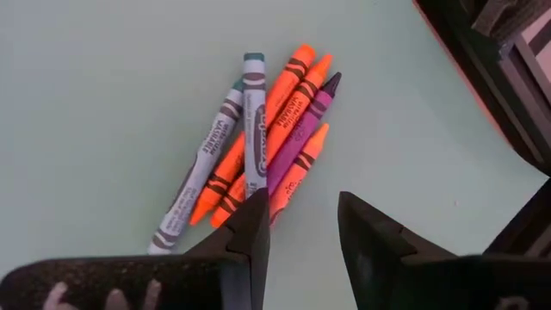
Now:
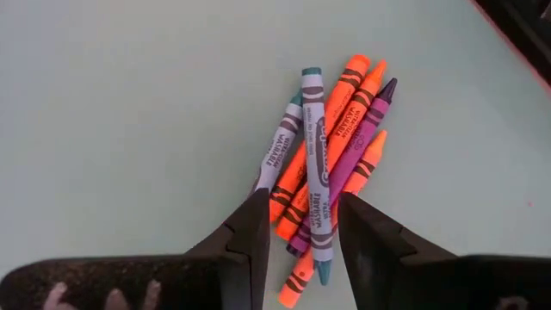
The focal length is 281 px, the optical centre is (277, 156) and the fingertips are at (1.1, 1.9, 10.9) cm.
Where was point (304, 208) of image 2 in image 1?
[240, 198]
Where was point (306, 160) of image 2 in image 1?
[244, 149]
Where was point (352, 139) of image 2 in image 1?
[294, 130]
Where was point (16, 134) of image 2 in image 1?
out of view
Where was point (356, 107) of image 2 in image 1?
[299, 97]
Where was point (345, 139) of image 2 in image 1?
[286, 129]
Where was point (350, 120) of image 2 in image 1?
[293, 110]
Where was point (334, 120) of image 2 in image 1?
[276, 110]
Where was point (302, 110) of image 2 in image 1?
[243, 97]
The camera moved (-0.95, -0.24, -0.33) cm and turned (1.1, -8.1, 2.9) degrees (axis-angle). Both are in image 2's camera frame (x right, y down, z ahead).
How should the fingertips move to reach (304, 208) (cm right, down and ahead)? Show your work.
In image 1: (240, 198)
Lens distortion: small
Without the rotation = (240, 198) rotated by (-1.1, 8.1, -2.9) degrees = (282, 204)
Disparity in x = 282 - 304 = -22 px
Pixels from centre = 282 - 277 = 5 px
Depth = (focal length · move right - pixels from centre · move ahead) / disparity = (281 · (-0.95) - 5 · (-0.33)) / (-22) = (-266.95 - (-1.65)) / (-22) = -265.3 / (-22) = 12.1 cm
Right of the camera = (x - centre x) · depth / focal length = (304 - 277) · 12.1 / 281 = 1.2 cm
Down from the camera = (y - centre y) · depth / focal length = (208 - 156) · 12.1 / 281 = 2.2 cm
Offset = (right, down, depth) - fingertips = (1.2, 2.2, 12.1) - (1.1, 1.9, 10.9) = (0.1, 0.3, 1.2) cm
Would the fingertips close on that exact spot? maybe
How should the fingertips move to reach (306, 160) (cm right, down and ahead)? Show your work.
In image 1: (244, 149)
Lens distortion: small
Without the rotation = (244, 149) rotated by (-1.1, 8.1, -2.9) degrees = (284, 155)
Disparity in x = 284 - 306 = -22 px
Pixels from centre = 284 - 277 = 7 px
Depth = (focal length · move right - pixels from centre · move ahead) / disparity = (281 · (-0.95) - 7 · (-0.33)) / (-22) = (-266.95 - (-2.31)) / (-22) = -264.64 / (-22) = 12.0 cm
Right of the camera = (x - centre x) · depth / focal length = (306 - 277) · 12.0 / 281 = 1.2 cm
Down from the camera = (y - centre y) · depth / focal length = (160 - 156) · 12.0 / 281 = 0.2 cm
Offset = (right, down, depth) - fingertips = (1.2, 0.2, 12.0) - (1.1, 1.9, 10.9) = (0.1, -1.7, 1.1) cm
Would the fingertips close on that exact spot? no
